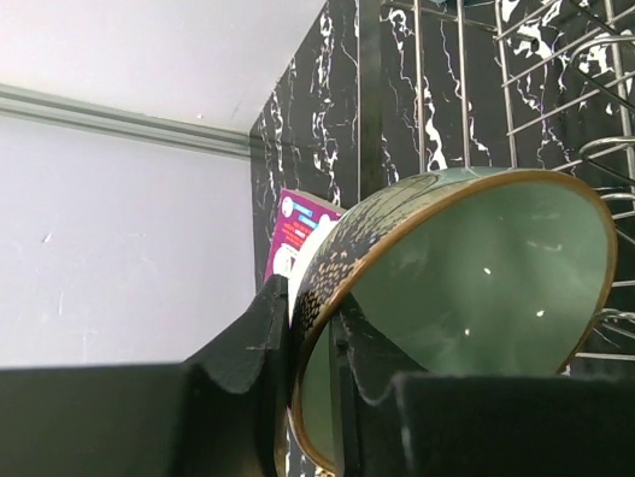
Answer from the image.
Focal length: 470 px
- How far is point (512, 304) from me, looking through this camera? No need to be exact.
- 18 cm
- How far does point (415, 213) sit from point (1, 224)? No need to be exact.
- 63 cm
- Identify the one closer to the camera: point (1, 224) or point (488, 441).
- point (488, 441)
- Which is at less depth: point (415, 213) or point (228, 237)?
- point (415, 213)
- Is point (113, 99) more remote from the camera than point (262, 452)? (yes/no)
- yes
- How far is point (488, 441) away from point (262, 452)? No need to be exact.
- 5 cm
